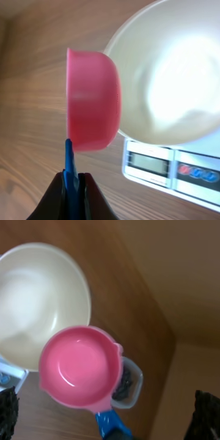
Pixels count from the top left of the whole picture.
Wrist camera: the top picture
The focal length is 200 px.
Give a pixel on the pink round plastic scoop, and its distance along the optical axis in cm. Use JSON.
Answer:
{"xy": [92, 100], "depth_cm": 10.9}

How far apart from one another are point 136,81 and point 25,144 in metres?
0.401

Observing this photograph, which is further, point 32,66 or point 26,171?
point 32,66

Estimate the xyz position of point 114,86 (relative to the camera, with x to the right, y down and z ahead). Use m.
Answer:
(0.002, -0.013, 0.115)

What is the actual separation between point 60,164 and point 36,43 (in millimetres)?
404

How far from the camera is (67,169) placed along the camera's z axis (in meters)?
0.082

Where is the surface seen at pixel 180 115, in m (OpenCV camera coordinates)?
(0.087, 0.007, 0.269)

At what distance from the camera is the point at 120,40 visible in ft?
0.892

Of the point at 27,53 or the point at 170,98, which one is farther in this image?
the point at 27,53

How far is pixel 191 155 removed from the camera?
271mm

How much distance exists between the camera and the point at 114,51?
277mm

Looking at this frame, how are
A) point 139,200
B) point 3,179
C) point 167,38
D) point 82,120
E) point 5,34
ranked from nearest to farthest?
point 82,120, point 167,38, point 139,200, point 3,179, point 5,34

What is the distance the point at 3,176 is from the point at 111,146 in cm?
43.7

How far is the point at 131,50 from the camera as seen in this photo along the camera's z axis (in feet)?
0.936

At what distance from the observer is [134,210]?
325 millimetres

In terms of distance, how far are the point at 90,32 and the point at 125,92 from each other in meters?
0.239

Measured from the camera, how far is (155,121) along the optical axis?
28.4 cm

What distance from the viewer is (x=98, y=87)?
110 millimetres

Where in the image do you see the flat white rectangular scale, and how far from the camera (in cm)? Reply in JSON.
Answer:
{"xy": [175, 168], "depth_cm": 28.1}
